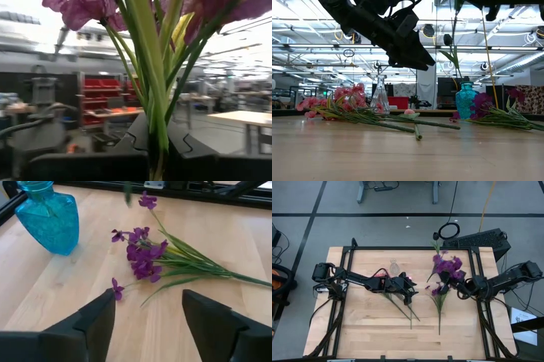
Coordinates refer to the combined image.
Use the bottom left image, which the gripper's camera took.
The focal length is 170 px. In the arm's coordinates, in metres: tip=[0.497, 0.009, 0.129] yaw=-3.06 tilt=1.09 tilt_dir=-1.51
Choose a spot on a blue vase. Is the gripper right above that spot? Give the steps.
Blue vase: pixel (50, 220)
Where the gripper would land: (140, 356)
Error right in the picture ≈ -0.132 m
Error up in the picture ≈ 0.159 m
Picture right, in the arm's axes = (cos(yaw), sin(yaw)) = (cos(-3.06), sin(-3.06)) = (-0.997, -0.082)
Picture up, in the arm's axes = (-sin(yaw), cos(yaw)) = (0.082, -0.997)
Move = error right × picture right + error up × picture up = -0.132 × (-0.997, -0.082) + 0.159 × (0.082, -0.997) = (0.145, -0.148) m
New position = tip + move = (0.497, 0.009) + (0.145, -0.148) = (0.642, -0.139) m
Distance to move = √(0.145² + (-0.148)²) = 0.207 m
Lined up (within 0.02 m)? 0.207 ≥ 0.02, so no
